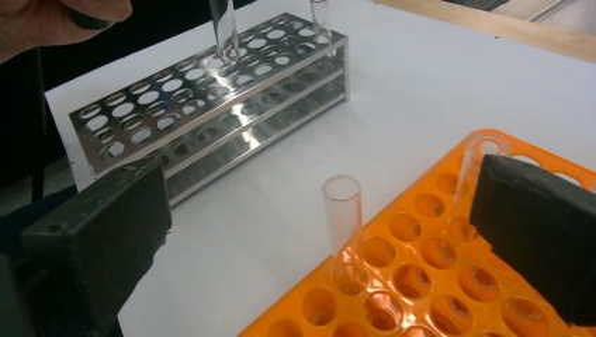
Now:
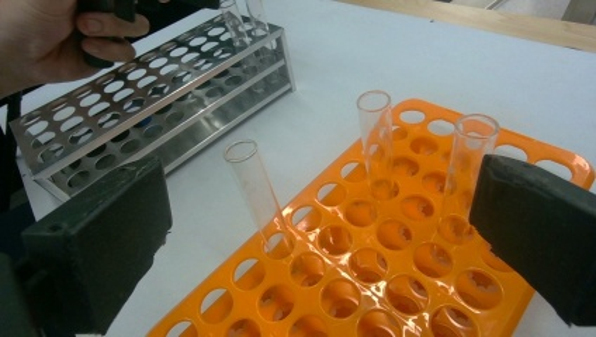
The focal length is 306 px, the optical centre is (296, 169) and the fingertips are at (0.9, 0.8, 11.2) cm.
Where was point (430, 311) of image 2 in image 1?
out of view
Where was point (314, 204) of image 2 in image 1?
[386, 237]
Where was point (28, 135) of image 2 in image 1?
[88, 130]
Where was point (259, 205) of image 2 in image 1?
[342, 238]
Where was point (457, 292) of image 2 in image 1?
out of view
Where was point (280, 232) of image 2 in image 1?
[352, 264]
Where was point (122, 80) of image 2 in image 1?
[181, 79]
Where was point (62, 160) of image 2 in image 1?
[123, 160]
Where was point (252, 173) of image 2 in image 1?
[344, 209]
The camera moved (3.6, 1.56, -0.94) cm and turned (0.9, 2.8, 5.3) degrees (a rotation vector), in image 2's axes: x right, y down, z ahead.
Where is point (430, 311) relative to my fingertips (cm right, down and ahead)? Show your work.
Same point in image 1: out of view, so can't triangulate
Depth ≈ 13.6 cm
Right of the camera = (x − centre x) × depth / focal length = (430 − 296) × 13.6 / 306 = 6.0 cm
Down from the camera = (y − centre y) × depth / focal length = (311 − 169) × 13.6 / 306 = 6.3 cm
Offset = (right, down, depth) − fingertips = (6.0, 6.3, 13.6) − (0.9, 0.8, 11.2) = (5.1, 5.5, 2.4) cm
Between the fingers? no
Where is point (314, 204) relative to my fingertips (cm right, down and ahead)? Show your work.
Same point in image 1: (386, 237)
Lens distortion: small
Corrected for the turn = (386, 237) rotated by (-0.9, -2.8, -5.3) degrees = (376, 233)
Parallax in x = 376 − 314 = 62 px
Pixels from centre = 376 − 296 = 80 px
Depth = (focal length × move right − pixels from centre × move ahead) / parallax = (306 × 3.6 − 80 × (-0.94)) / 62 = (1101.6 − (-75.2)) / 62 = 1176.8 / 62 = 19.0 cm
Right of the camera = (x − centre x) × depth / focal length = (314 − 296) × 19.0 / 306 = 1.1 cm
Down from the camera = (y − centre y) × depth / focal length = (204 − 169) × 19.0 / 306 = 2.2 cm
Offset = (right, down, depth) − fingertips = (1.1, 2.2, 19.0) − (0.9, 0.8, 11.2) = (0.2, 1.4, 7.8) cm
Between the fingers? no
